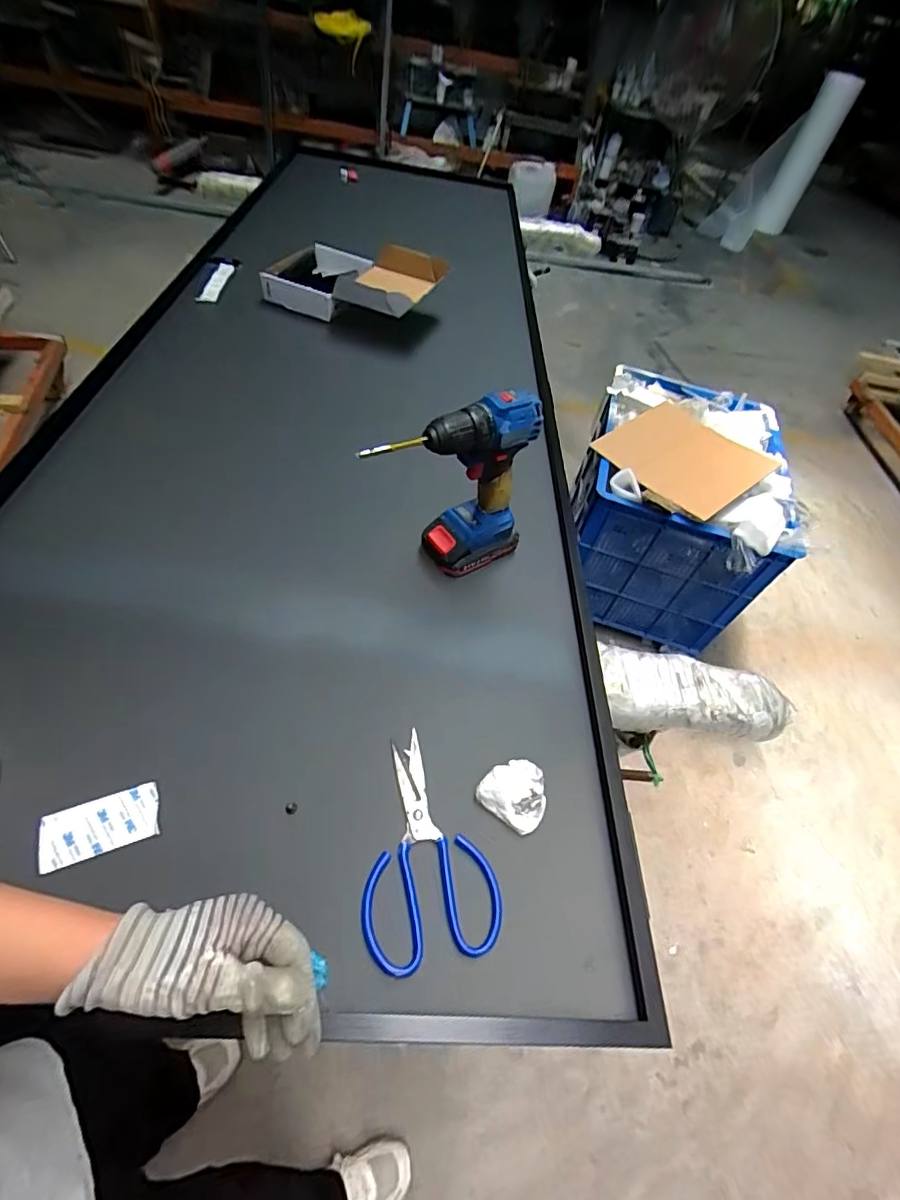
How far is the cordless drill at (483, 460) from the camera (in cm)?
61.2
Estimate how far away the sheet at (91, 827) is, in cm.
44.3
